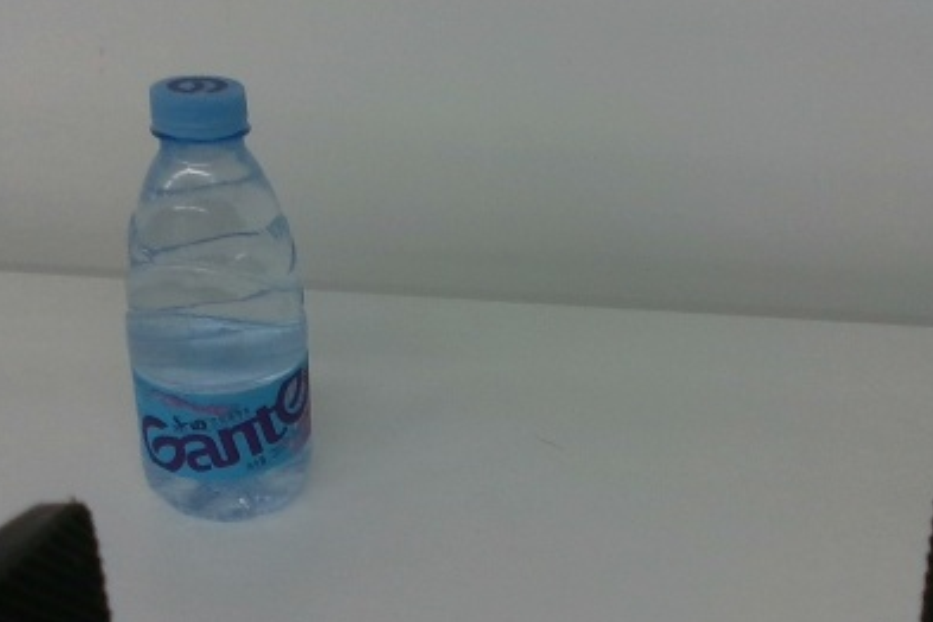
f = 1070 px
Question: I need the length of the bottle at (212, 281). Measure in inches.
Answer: About 6.7 in.

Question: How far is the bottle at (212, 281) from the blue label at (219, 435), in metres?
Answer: About 0.061 m.

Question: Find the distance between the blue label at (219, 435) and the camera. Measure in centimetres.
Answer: About 40.8 cm.

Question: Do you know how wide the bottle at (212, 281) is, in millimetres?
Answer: About 64 mm.

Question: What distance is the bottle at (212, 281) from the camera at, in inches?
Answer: About 15.3 in.

